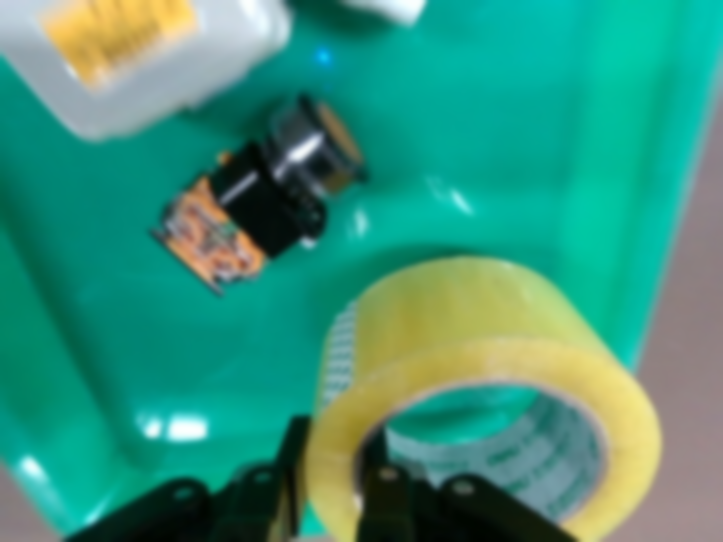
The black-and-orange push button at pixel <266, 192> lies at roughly five inches from the camera.
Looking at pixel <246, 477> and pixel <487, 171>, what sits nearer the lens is pixel <246, 477>.
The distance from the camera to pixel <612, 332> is seven inches.
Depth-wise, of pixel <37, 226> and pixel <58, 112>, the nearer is pixel <58, 112>.
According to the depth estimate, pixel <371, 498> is four inches from the camera.
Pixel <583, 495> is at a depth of six inches.
